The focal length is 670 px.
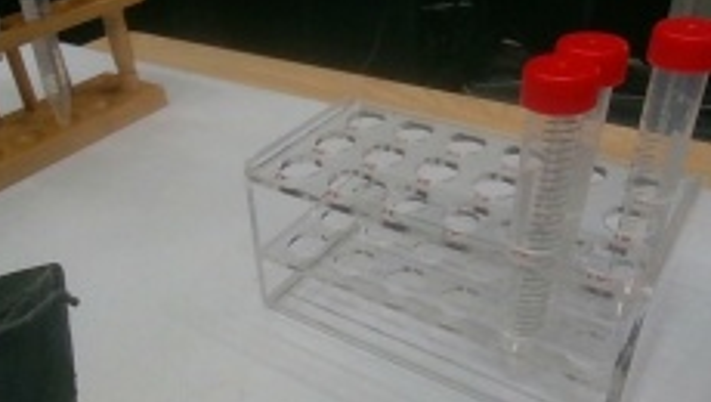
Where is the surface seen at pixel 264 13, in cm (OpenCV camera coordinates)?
(-22.1, -44.6, 164.2)

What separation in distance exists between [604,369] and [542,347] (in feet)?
0.073

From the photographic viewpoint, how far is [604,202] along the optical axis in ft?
0.780

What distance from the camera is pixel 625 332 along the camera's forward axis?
198 mm

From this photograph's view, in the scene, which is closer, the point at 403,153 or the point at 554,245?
the point at 554,245

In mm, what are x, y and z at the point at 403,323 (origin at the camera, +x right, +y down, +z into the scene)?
(21, 53, 291)

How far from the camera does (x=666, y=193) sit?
23.4cm

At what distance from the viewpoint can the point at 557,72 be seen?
7.41 inches

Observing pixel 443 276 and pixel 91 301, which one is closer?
pixel 443 276

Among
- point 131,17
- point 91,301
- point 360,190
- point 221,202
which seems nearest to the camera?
point 360,190

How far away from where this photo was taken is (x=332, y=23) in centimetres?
163.8

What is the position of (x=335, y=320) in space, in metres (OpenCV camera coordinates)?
(-0.009, 0.053, 0.293)

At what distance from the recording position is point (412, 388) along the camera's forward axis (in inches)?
10.17

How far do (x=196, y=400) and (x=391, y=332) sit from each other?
8.6cm

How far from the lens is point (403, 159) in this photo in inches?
10.63

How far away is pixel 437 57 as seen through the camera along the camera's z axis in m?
1.864

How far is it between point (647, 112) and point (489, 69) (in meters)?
1.983

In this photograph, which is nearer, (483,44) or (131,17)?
(131,17)

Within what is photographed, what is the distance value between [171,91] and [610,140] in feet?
1.065

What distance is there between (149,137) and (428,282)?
0.881 feet

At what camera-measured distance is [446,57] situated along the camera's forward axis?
1913 mm

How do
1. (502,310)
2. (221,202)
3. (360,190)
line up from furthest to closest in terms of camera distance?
(221,202) > (360,190) > (502,310)

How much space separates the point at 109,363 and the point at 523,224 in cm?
17.9
